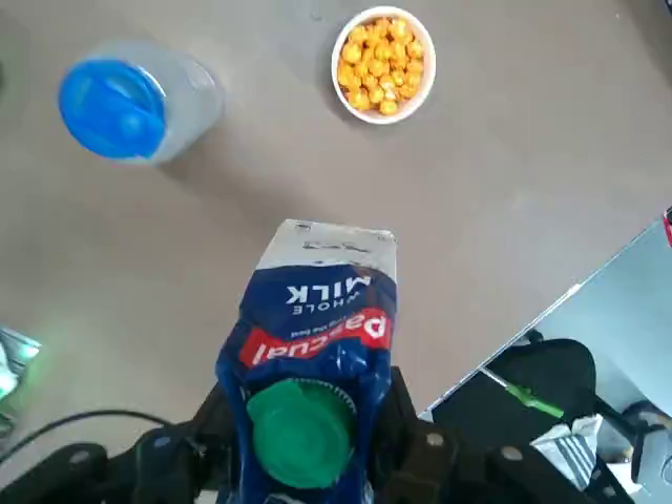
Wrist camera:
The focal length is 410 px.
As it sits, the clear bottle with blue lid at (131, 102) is 25 cm tall.
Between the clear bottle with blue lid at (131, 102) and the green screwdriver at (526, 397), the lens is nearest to the clear bottle with blue lid.
